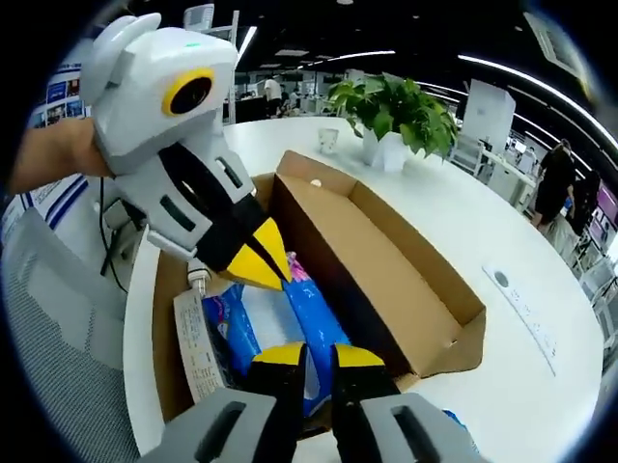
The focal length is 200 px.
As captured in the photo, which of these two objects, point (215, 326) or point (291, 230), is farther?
point (291, 230)

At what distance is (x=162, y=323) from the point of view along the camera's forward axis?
0.117m

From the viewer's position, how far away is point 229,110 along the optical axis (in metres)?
1.526

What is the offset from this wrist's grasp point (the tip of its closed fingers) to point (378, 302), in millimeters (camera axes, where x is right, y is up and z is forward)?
(31, 17, 10)

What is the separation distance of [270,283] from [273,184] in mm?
195

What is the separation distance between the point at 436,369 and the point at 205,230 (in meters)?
0.159

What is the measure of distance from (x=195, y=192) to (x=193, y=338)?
107 millimetres

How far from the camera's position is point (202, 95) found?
0.062 m

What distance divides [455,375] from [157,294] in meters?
0.310

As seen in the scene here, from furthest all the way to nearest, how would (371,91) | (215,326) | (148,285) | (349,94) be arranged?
(349,94) > (371,91) > (148,285) > (215,326)

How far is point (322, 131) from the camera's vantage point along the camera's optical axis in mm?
599

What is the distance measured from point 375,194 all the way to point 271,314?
0.867 ft

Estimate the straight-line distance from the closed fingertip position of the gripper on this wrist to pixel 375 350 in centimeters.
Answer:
3.4

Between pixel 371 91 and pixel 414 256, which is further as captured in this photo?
pixel 371 91

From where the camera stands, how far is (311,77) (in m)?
4.366

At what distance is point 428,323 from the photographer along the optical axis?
15.3 cm

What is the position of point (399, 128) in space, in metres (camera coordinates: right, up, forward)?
(0.209, 0.308, 0.430)

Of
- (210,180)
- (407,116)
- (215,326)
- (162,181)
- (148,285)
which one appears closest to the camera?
(162,181)

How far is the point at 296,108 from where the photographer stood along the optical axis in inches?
180.03

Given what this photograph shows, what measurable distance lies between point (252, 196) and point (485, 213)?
2.084 feet

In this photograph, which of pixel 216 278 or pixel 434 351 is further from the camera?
pixel 216 278

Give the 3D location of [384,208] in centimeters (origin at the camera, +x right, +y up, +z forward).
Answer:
(10.5, 6.2, 30.5)

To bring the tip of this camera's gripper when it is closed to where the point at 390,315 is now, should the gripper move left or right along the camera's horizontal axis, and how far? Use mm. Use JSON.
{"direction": "right", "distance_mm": 40}

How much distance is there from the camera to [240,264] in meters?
0.113

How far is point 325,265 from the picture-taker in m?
0.179

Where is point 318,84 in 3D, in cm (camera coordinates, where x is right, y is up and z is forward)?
(0.5, 482.4, 456.8)

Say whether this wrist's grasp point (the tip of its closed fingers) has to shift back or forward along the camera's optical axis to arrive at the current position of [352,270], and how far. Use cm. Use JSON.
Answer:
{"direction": "forward", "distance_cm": 2.7}
